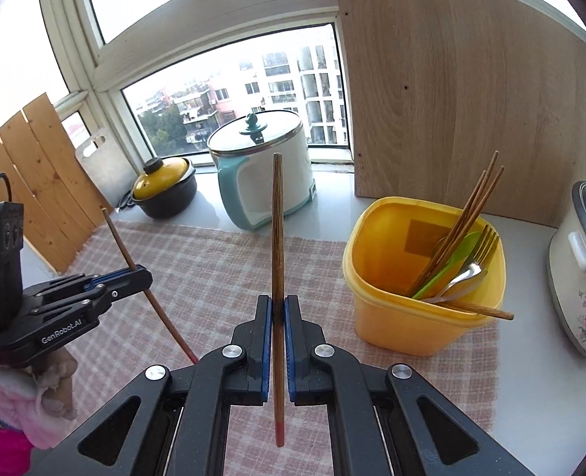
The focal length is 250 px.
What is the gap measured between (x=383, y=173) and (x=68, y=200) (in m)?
0.765

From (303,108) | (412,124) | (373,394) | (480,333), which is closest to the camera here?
(373,394)

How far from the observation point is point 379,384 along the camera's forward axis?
0.065 metres

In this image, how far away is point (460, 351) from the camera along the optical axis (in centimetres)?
23.1

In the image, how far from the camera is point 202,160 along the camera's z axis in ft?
2.097

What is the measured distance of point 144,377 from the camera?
5.8 centimetres

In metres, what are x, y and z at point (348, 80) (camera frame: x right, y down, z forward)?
(0.089, -0.244, 0.324)

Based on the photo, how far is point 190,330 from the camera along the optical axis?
31.9 cm

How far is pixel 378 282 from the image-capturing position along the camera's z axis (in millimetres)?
305

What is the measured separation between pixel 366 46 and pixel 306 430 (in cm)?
50.4

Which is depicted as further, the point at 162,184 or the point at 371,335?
the point at 162,184

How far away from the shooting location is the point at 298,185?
0.415 m

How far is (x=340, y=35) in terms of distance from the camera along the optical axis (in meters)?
0.293

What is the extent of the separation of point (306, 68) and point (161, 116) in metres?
0.442

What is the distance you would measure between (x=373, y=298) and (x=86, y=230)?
2.439ft

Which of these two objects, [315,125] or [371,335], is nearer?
[371,335]

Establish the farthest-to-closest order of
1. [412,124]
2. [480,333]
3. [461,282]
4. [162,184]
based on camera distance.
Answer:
[162,184]
[412,124]
[480,333]
[461,282]

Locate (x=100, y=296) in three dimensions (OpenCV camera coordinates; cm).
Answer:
(-13.9, 4.3, 13.8)

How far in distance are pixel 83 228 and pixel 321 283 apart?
66.2cm

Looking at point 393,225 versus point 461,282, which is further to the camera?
point 393,225

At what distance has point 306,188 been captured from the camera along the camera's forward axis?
43.5 cm

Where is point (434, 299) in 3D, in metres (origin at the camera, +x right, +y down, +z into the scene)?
(0.141, 0.060, 0.213)

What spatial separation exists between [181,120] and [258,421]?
706mm
